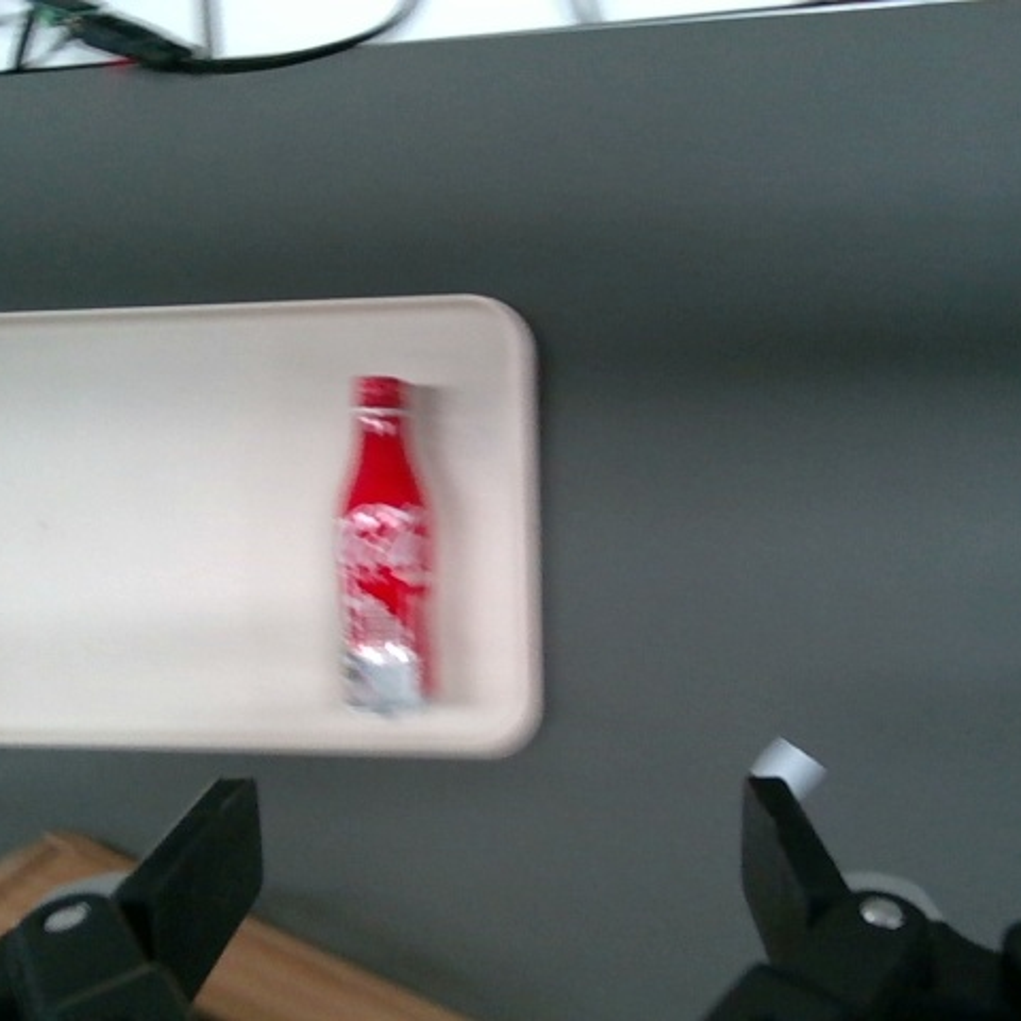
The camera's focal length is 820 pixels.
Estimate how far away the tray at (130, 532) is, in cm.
50.0
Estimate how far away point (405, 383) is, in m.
0.483
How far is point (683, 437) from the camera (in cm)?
47.7
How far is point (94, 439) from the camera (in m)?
0.502
